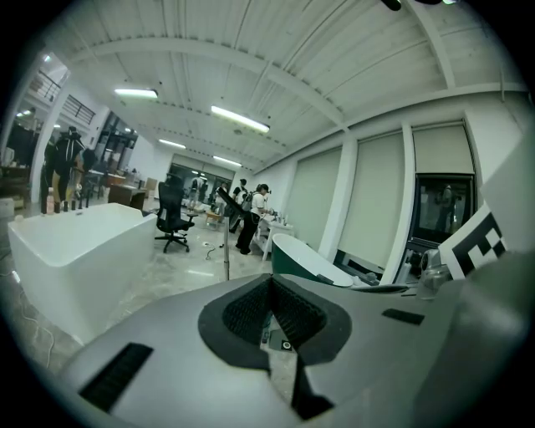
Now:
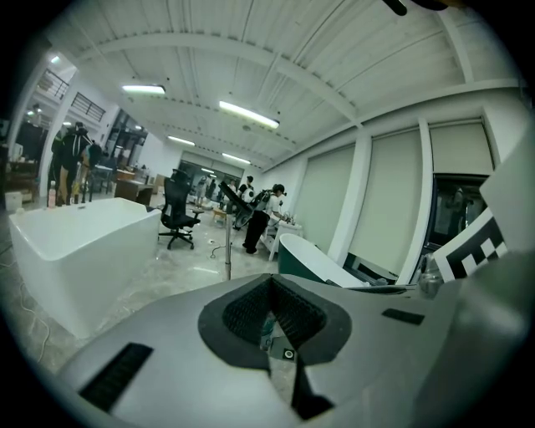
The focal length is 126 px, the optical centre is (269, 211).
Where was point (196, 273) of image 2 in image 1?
[193, 275]
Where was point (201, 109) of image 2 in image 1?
[193, 112]
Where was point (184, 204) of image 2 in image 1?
[179, 208]
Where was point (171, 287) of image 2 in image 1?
[171, 289]
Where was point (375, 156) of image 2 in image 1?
[361, 158]
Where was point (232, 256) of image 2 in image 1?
[229, 257]
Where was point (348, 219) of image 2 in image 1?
[336, 218]
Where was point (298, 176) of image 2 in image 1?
[289, 178]
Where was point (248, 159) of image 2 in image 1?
[239, 161]
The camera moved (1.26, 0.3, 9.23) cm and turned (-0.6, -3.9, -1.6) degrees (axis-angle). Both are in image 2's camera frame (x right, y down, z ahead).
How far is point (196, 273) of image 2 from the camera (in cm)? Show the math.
In image 1: (193, 275)
Lens distortion: too large to triangulate
Depth ~ 130.0 cm
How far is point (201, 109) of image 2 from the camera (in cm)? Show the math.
In image 1: (193, 112)
Lens distortion: too large to triangulate
Depth ~ 240.4 cm
